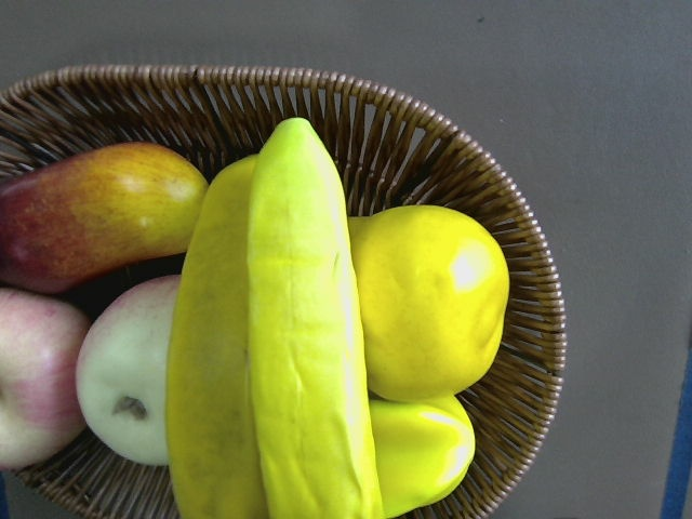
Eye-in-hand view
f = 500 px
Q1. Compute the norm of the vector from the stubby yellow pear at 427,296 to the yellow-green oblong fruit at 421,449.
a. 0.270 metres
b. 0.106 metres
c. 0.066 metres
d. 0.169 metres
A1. c

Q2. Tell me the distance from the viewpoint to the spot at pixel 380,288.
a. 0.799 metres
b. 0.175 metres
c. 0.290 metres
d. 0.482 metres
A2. b

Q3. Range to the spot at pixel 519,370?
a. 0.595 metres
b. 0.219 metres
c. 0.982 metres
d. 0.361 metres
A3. b

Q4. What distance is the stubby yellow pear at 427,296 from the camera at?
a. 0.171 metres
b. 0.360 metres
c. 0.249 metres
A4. a

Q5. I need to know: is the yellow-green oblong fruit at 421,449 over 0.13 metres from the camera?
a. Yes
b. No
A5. a

